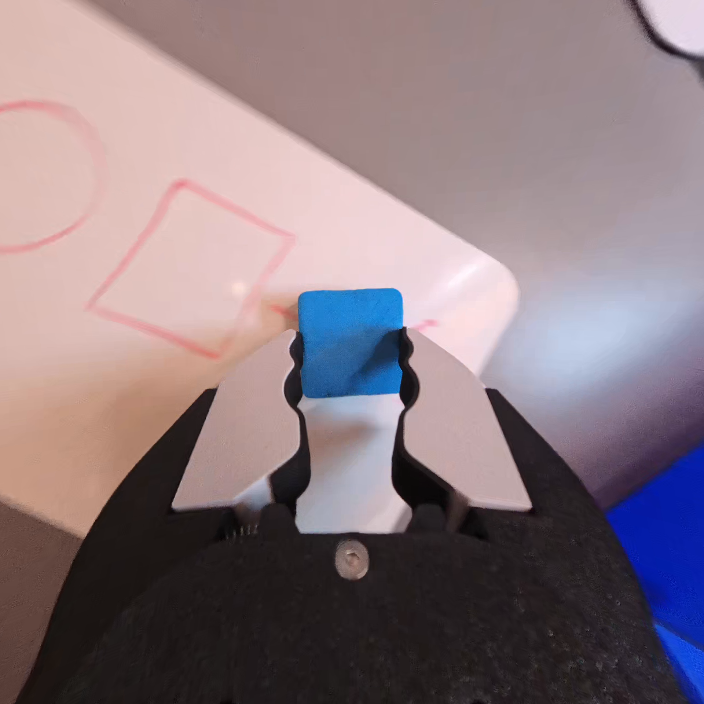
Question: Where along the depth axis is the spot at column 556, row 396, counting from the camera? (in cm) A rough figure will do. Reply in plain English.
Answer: The spot at column 556, row 396 appears at a camera distance of 17 centimetres.

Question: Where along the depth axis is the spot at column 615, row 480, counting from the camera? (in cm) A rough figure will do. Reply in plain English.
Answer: The spot at column 615, row 480 appears at a camera distance of 17 centimetres.

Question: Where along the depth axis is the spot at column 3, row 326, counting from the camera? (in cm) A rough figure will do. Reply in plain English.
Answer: The spot at column 3, row 326 appears at a camera distance of 15 centimetres.

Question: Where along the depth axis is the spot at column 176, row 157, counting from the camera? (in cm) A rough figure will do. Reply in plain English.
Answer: The spot at column 176, row 157 appears at a camera distance of 15 centimetres.

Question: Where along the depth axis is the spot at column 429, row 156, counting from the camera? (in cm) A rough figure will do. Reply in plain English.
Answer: The spot at column 429, row 156 appears at a camera distance of 16 centimetres.

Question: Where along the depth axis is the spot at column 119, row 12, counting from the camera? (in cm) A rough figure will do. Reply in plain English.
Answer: The spot at column 119, row 12 appears at a camera distance of 15 centimetres.

